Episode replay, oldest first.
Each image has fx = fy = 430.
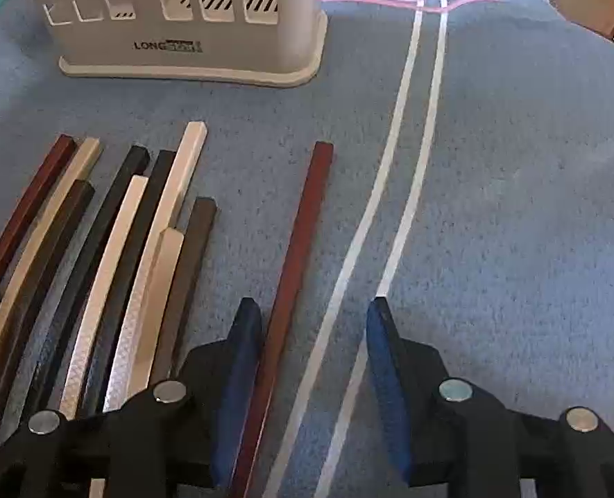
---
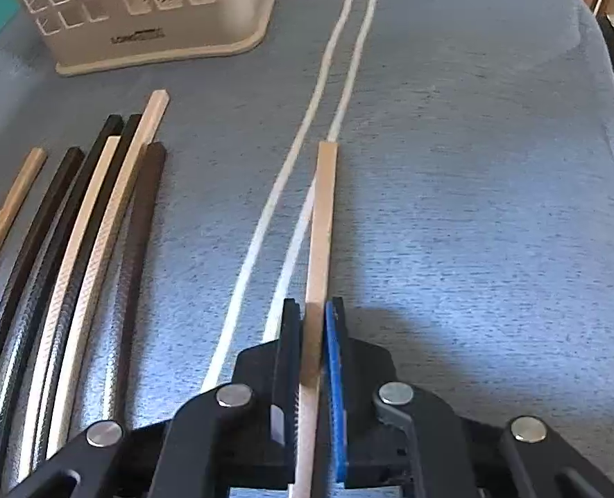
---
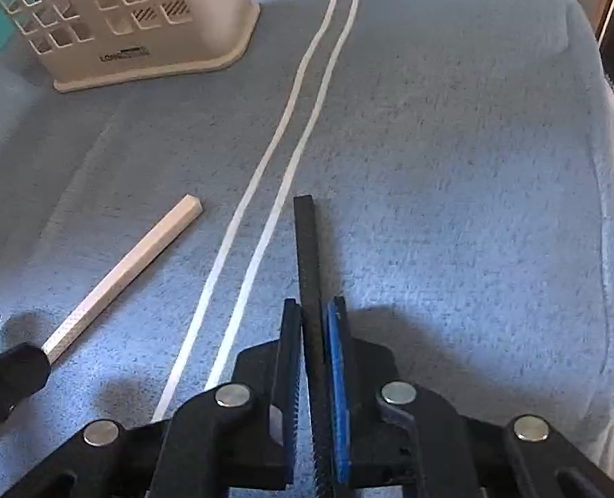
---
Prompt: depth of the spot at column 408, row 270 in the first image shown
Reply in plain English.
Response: Its depth is about 13.6 centimeters.

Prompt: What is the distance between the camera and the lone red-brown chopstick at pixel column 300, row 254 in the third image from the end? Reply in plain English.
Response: 13.8 centimeters or so.

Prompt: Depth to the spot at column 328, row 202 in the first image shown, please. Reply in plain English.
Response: Looks like 14.8 centimeters.

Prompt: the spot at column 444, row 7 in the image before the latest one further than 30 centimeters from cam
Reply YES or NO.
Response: NO

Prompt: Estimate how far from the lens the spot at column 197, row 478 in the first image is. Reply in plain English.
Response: Close to 6.9 centimeters.

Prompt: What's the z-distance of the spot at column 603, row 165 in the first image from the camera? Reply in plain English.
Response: 14.5 centimeters, roughly.

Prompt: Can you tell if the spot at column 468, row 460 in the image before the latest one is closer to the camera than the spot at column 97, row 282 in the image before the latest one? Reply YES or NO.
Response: YES

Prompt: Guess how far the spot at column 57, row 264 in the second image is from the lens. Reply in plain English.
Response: Its depth is about 15.2 centimeters.

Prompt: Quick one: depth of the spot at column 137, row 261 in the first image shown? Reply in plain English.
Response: I'd estimate 13.4 centimeters.

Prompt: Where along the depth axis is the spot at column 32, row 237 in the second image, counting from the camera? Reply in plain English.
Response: It's roughly 15.5 centimeters from the lens.

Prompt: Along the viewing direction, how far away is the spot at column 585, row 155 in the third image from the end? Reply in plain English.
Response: About 14.6 centimeters.

